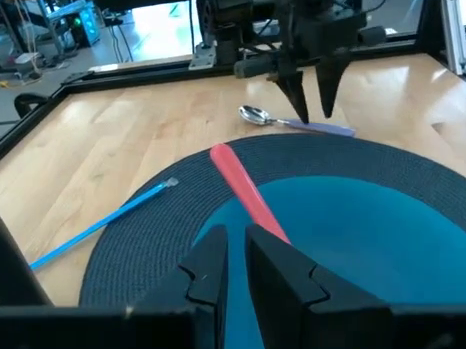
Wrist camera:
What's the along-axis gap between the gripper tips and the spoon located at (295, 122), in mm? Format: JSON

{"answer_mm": 356}

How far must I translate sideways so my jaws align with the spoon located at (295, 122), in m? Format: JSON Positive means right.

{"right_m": 0.118}

